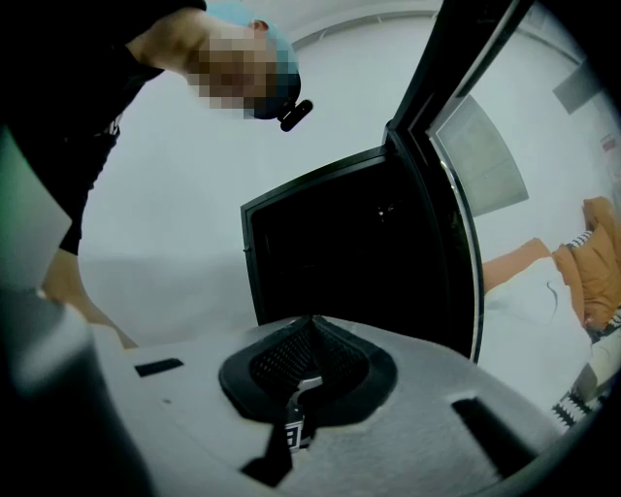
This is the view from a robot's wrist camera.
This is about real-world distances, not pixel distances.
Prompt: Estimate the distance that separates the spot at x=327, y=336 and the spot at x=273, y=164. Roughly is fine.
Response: 86 centimetres.

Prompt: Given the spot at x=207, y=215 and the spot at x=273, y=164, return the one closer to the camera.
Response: The spot at x=207, y=215.

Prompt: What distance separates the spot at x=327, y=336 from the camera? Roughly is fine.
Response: 8 centimetres.

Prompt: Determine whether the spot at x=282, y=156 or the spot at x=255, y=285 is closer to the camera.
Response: The spot at x=255, y=285.

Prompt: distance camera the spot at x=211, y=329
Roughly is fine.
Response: 47 centimetres.

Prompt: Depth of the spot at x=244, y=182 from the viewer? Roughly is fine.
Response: 77 centimetres.

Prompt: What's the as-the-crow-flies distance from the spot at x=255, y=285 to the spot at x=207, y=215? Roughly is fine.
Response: 49 centimetres.

